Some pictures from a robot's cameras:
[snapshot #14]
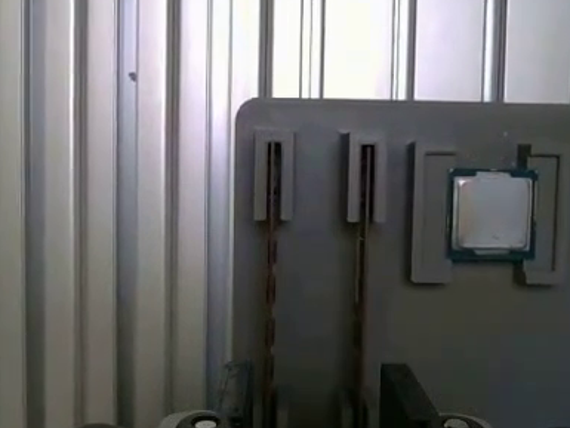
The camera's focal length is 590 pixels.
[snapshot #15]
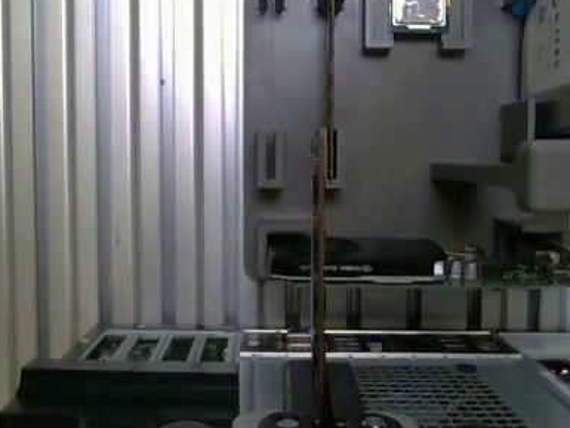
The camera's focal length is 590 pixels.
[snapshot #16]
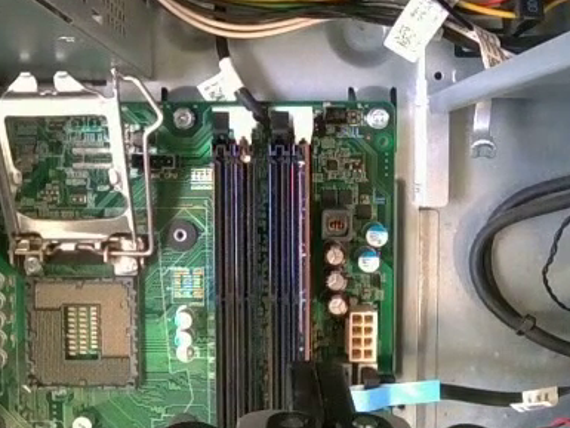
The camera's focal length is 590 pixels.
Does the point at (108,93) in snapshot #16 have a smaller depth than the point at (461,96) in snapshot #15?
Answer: yep
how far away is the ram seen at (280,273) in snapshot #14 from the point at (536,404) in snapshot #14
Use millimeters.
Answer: 126 millimetres
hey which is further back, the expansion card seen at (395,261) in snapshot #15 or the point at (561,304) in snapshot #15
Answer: the point at (561,304) in snapshot #15
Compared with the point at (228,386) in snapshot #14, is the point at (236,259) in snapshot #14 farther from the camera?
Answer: yep
